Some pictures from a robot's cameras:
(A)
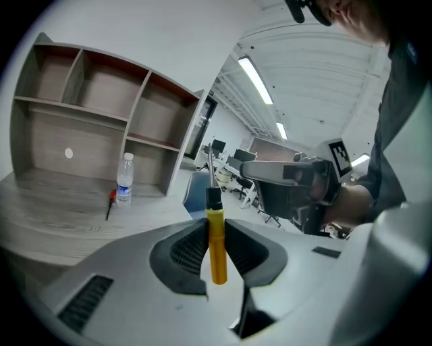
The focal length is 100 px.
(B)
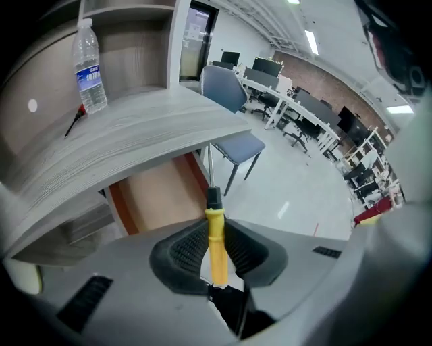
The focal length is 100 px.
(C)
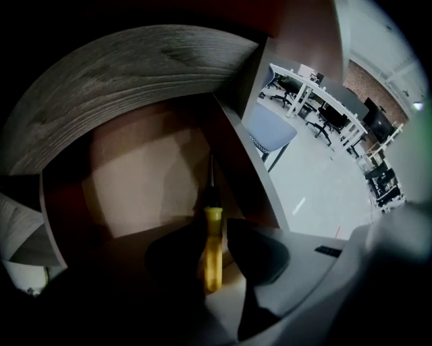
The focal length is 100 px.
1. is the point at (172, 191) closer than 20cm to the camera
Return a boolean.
true
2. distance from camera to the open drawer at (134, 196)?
about 10cm
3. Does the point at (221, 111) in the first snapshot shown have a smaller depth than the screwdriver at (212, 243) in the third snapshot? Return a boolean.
false
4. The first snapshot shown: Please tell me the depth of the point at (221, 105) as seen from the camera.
about 348cm
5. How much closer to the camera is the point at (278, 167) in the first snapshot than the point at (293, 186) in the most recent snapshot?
67cm
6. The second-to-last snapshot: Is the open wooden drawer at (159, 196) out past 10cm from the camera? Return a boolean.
true
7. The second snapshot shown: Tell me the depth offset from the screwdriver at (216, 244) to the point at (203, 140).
about 3cm
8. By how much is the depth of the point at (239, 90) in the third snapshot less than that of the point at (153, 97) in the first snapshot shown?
30cm
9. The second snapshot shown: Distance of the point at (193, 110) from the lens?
about 19cm
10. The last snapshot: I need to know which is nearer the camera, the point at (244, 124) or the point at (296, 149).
the point at (244, 124)
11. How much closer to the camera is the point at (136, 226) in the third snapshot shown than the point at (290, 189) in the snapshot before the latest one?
100cm
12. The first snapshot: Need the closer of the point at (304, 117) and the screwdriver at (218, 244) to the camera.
the screwdriver at (218, 244)
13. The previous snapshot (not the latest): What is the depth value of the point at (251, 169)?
about 90cm
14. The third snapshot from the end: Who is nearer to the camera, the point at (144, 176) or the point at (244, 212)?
the point at (144, 176)
